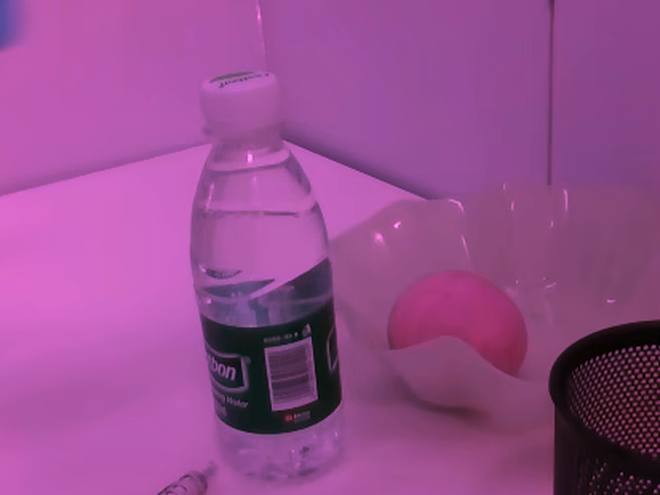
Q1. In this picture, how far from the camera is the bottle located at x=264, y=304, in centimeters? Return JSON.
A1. {"answer_cm": 39.8}

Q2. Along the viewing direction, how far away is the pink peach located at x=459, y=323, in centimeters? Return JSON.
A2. {"answer_cm": 45.5}

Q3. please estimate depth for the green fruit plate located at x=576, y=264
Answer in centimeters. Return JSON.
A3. {"answer_cm": 56.5}

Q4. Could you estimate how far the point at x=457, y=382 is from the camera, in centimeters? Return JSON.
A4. {"answer_cm": 43.7}

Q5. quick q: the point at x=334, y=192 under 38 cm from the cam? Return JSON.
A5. {"answer": false}

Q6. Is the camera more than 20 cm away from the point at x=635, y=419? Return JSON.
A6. {"answer": true}

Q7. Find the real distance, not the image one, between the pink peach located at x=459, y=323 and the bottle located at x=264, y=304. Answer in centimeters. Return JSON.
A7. {"answer_cm": 10.6}

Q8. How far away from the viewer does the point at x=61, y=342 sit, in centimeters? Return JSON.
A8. {"answer_cm": 58.3}

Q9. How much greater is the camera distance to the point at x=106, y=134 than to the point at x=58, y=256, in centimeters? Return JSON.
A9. {"answer_cm": 17.0}

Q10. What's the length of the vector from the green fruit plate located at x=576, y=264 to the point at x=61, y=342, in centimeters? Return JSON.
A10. {"answer_cm": 30.9}

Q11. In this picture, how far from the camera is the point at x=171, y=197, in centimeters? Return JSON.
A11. {"answer_cm": 80.8}

